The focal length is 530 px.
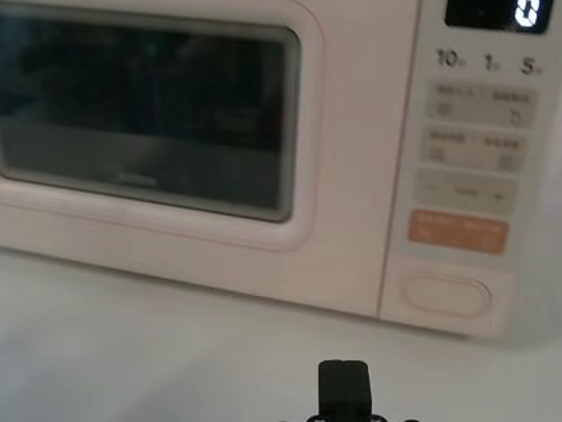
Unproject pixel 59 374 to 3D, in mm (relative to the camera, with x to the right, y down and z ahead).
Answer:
(-144, 107, 357)

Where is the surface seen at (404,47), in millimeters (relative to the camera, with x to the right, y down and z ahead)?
(74, -97, 307)

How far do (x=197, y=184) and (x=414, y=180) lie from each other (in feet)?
0.503

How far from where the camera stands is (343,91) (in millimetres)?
327

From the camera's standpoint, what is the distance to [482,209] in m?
0.343

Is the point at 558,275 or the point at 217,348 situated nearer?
the point at 217,348

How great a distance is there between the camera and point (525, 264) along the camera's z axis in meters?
0.486

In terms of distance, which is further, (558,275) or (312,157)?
(558,275)

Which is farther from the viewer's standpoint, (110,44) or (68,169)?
(68,169)

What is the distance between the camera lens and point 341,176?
353 mm

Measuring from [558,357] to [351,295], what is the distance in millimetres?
159

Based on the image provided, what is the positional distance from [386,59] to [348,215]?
0.109 metres

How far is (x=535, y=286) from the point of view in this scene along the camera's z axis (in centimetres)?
45.6

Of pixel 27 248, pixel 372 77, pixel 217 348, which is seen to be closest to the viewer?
pixel 372 77

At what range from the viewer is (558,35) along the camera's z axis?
0.286 m

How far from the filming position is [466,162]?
1.086 feet

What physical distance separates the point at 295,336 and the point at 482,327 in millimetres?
139

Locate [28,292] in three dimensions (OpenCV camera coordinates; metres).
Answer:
(-0.199, 0.064, 0.432)

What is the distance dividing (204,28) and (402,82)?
5.02 inches

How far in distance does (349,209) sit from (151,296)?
0.179 metres

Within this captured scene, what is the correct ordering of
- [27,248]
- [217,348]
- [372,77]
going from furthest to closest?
[27,248]
[217,348]
[372,77]

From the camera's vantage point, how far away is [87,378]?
354 millimetres

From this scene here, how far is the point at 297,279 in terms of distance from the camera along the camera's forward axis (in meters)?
0.399
